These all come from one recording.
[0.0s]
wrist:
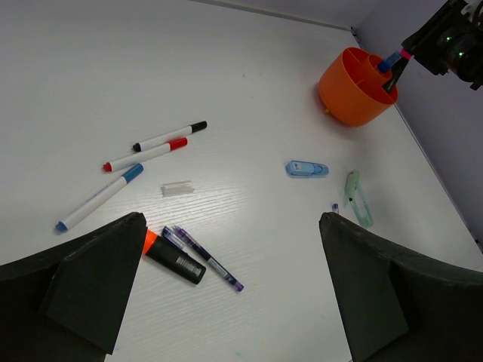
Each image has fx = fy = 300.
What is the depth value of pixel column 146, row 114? About 43.0 centimeters
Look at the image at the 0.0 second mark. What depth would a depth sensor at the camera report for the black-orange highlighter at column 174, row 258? About 34.9 centimeters
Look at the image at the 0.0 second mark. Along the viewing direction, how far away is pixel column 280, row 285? About 41.1 centimeters
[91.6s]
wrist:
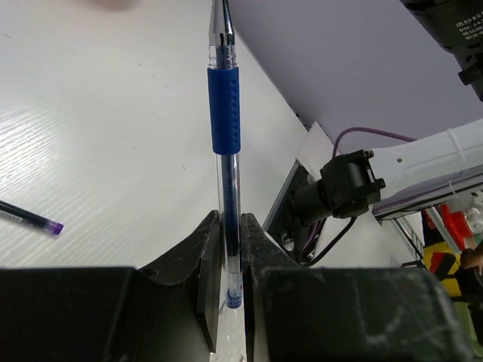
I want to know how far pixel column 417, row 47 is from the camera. About 56.6 centimeters
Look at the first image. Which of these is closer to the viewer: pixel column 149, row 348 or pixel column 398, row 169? Pixel column 149, row 348
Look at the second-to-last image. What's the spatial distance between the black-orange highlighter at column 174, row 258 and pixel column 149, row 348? About 9.6 centimeters
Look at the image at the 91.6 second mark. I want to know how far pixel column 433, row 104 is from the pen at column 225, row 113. About 66.4 centimeters
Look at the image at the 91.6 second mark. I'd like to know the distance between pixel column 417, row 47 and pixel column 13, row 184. About 67.4 centimeters
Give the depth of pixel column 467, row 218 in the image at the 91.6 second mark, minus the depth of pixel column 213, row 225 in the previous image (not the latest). 82.4 centimeters
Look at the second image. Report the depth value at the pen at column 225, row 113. About 10.0 centimeters
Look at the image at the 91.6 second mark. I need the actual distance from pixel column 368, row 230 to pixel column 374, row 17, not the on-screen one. About 45.8 centimeters
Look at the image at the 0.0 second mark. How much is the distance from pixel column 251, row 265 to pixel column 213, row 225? About 7.5 centimeters
